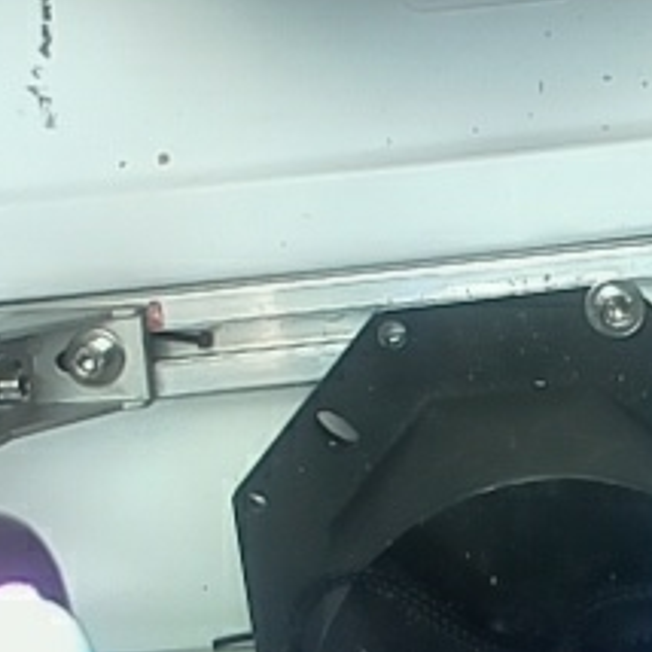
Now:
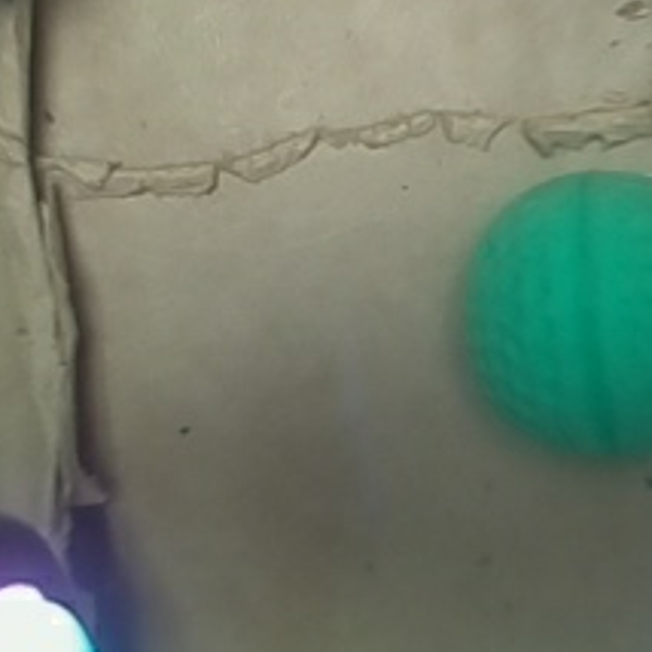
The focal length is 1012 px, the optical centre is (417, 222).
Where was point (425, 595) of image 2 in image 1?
out of view
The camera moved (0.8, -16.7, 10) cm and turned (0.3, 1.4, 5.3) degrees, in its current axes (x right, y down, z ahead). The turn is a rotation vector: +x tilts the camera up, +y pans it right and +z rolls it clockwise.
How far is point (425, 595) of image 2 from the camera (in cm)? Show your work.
Match in image 1: out of view, so can't triangulate
Estimated depth ≈ 15.8 cm
